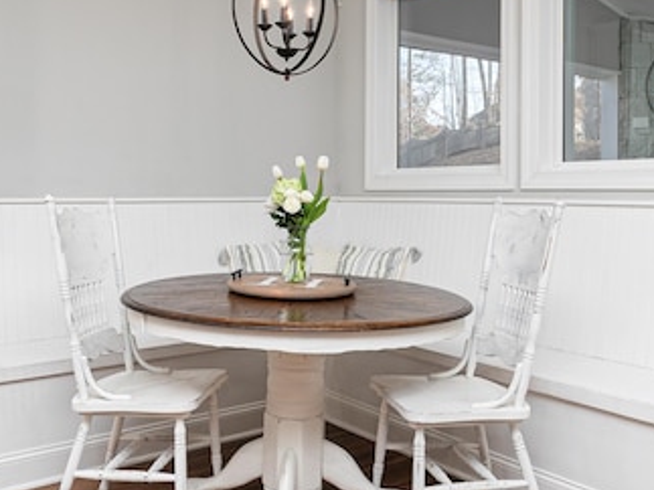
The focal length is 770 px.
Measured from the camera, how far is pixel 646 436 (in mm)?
2487

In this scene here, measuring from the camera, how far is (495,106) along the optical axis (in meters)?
3.74

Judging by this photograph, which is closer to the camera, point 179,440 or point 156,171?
point 179,440

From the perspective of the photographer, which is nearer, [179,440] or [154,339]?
[179,440]

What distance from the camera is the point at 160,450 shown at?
3.25 m

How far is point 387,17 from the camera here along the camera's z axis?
4.26 metres

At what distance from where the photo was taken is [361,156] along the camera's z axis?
4.35m

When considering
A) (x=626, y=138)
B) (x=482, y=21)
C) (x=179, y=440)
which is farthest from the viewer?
(x=482, y=21)

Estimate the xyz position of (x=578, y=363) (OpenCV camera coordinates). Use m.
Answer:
(0.95, 0.45, 2.98)

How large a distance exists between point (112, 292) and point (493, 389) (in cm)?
171

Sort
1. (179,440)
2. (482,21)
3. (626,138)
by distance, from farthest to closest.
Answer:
(482,21) → (626,138) → (179,440)

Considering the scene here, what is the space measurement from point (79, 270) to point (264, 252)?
916mm

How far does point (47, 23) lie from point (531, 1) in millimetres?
2179

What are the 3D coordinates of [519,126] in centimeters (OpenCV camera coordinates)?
(86, -54, 343)

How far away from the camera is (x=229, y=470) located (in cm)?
279

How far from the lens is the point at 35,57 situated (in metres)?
3.36

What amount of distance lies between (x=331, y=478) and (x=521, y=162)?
1.62 meters

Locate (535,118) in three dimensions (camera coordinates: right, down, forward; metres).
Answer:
(0.92, -0.56, 3.37)

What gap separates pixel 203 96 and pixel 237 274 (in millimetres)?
1423

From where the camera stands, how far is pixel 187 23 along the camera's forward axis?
3815mm

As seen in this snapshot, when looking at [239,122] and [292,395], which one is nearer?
[292,395]

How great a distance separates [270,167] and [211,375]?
5.47 ft

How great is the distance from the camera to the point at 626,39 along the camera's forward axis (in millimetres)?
3146
